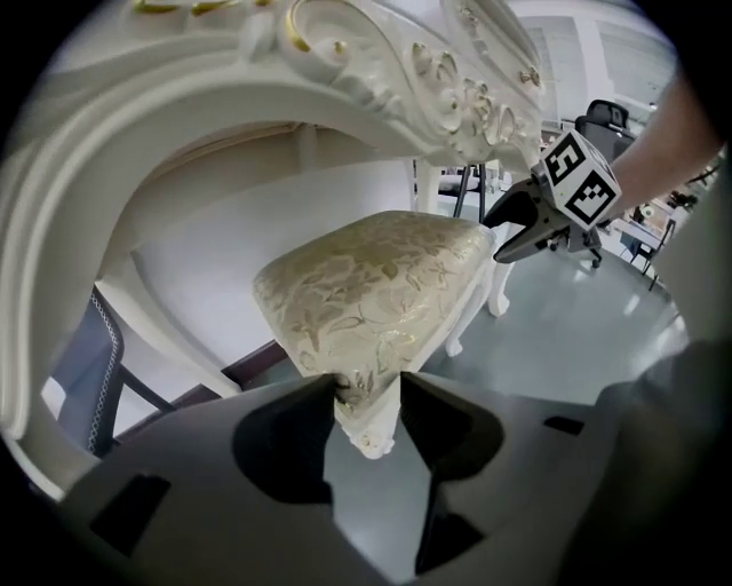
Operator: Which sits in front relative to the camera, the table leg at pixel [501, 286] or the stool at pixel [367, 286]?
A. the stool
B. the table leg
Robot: A
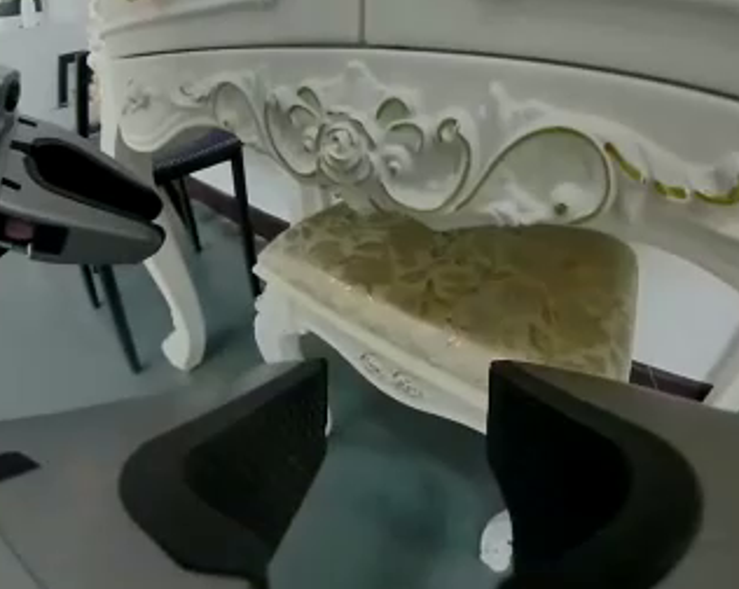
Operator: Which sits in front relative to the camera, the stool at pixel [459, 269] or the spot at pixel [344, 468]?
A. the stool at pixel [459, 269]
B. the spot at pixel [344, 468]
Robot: A
